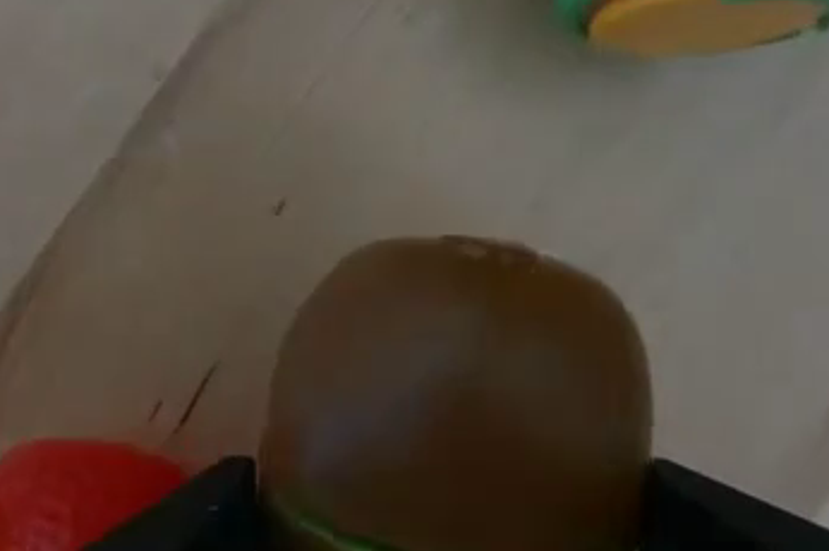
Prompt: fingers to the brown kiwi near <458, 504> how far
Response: 2.2 cm.

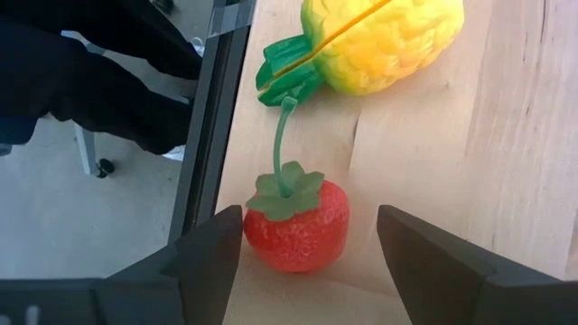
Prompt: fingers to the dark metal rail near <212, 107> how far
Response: 7.2 cm.

